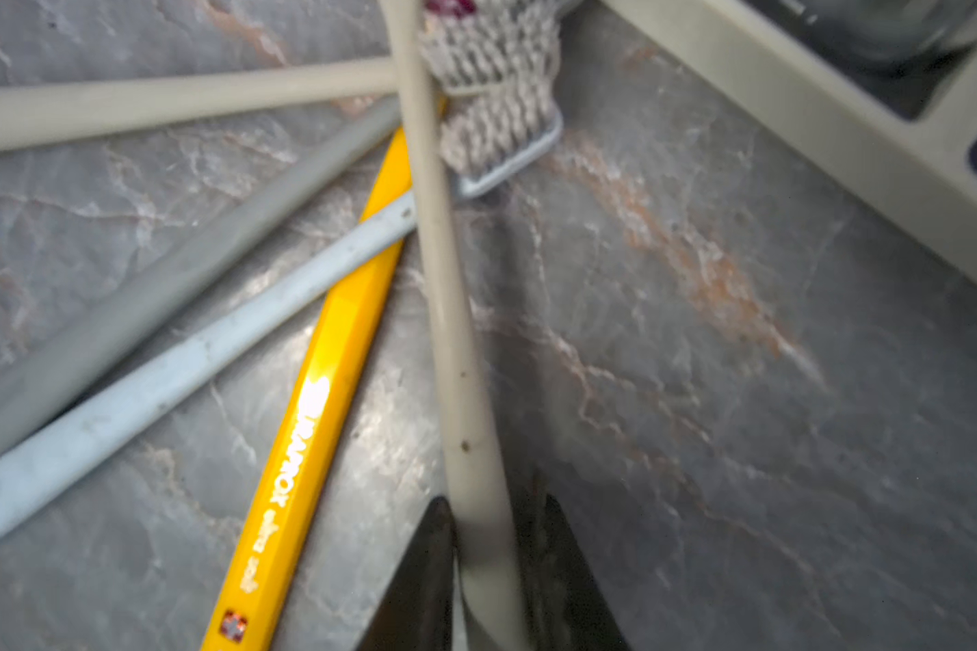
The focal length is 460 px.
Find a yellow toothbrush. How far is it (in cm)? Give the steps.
Position in the image: (244, 620)
Edges: (270, 455), (326, 475)
Apparent size = √((326 - 270)² + (475 - 455)²) = 59 px
Real size ≈ 1.2 cm
Distance from the camera = focal length · real size / apparent size = 460 · 1.2 / 59 = 9.4 cm
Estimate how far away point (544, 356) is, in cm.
9.6
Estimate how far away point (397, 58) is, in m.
0.09
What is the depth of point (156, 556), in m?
0.11
